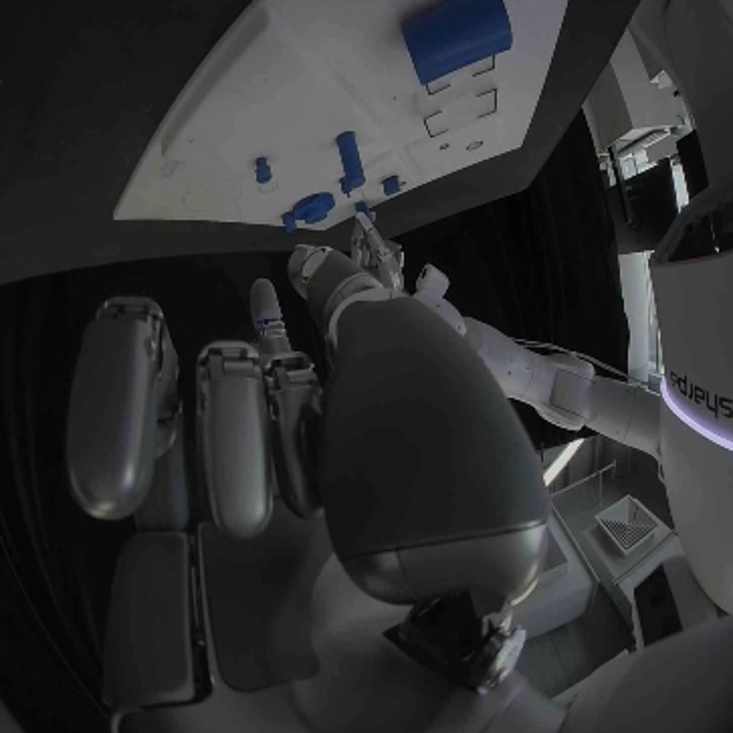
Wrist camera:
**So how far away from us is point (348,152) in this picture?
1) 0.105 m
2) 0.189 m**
2

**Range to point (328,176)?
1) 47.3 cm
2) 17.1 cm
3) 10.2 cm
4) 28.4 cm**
4

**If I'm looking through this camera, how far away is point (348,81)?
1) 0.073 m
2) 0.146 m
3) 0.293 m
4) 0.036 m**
2

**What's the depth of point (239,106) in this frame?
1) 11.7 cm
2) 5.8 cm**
1

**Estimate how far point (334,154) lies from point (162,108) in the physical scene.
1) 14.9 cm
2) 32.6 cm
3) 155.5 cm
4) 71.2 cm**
1

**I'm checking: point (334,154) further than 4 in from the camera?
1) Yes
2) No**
1

